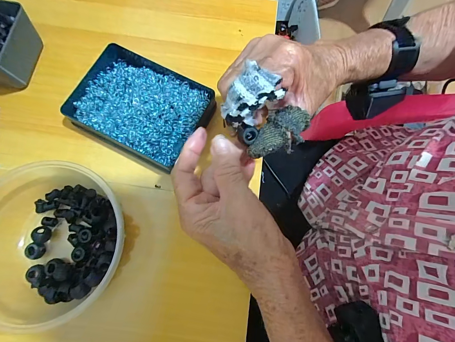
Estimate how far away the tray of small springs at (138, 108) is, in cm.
30.5
